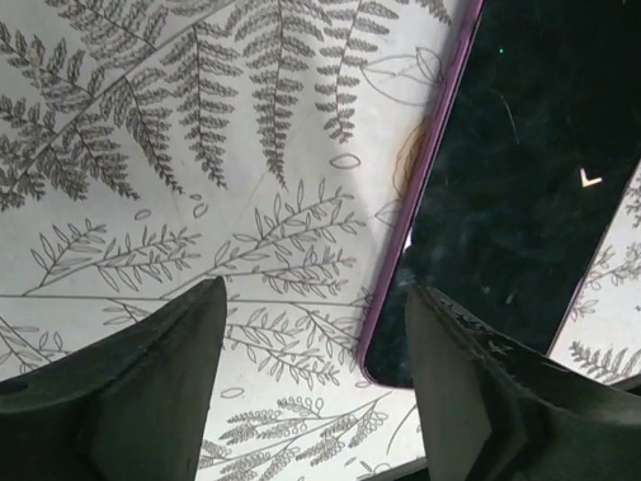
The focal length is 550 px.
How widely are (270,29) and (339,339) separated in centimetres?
10.4

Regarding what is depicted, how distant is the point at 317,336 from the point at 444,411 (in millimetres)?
87

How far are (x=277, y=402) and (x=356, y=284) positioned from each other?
0.053m

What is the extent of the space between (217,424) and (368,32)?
0.141 m

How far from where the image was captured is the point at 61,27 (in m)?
0.139

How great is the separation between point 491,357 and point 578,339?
0.141 metres

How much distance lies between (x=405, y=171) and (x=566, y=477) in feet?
0.409

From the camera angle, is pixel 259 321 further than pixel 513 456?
Yes

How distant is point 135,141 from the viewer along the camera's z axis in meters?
0.153

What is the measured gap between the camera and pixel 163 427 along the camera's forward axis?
0.099 m

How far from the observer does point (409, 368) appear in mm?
196

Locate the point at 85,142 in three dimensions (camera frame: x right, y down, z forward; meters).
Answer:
(-0.066, -0.027, 0.151)

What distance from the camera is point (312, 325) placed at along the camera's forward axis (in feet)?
0.616

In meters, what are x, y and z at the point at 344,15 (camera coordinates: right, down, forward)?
(0.007, -0.063, 0.151)

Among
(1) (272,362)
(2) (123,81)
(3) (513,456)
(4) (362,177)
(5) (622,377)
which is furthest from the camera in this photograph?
(5) (622,377)

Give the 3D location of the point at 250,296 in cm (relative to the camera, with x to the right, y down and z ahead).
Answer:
(-2.3, 1.8, 17.9)

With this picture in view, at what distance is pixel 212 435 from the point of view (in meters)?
0.198

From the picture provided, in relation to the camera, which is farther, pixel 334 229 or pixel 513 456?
pixel 334 229

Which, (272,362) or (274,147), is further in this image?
(272,362)

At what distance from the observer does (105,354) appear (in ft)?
0.304

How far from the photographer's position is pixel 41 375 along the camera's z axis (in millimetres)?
84

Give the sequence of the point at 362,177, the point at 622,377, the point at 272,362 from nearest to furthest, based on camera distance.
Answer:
the point at 362,177 → the point at 272,362 → the point at 622,377

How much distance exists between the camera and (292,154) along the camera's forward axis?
0.163 m
